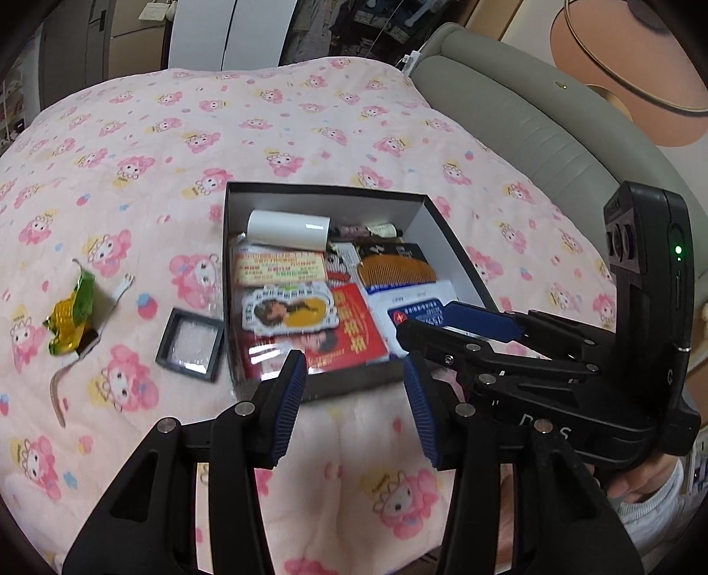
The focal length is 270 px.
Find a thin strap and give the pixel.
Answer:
(56, 404)

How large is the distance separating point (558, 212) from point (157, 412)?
93.1 centimetres

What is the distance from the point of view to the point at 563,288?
0.44m

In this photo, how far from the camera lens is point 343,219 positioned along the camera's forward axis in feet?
1.30

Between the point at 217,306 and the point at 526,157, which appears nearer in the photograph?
the point at 217,306

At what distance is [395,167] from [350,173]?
0.409ft

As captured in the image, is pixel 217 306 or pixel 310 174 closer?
pixel 217 306

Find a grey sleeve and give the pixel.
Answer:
(651, 515)

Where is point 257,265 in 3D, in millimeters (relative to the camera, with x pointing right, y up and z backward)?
(-111, 27, -306)

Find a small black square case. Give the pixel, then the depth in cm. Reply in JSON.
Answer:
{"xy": [190, 345], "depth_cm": 26.0}

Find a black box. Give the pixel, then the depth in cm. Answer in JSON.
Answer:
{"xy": [328, 195], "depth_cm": 34.6}

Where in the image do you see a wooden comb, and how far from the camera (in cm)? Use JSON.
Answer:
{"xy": [394, 272], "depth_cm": 35.9}

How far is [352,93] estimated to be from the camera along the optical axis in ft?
2.62

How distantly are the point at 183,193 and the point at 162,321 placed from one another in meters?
0.24

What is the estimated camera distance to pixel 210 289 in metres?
0.30

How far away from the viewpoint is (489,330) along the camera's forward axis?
6.42 inches

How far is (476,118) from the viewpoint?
0.80 m

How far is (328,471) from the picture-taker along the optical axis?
0.23 m

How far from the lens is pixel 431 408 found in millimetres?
79

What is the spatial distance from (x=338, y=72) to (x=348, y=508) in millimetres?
1207

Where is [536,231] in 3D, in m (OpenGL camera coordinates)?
(0.437, 0.134, -0.527)

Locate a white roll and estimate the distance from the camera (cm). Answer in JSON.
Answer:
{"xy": [288, 228], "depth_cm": 31.4}

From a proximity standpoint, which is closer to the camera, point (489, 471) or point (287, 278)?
point (489, 471)
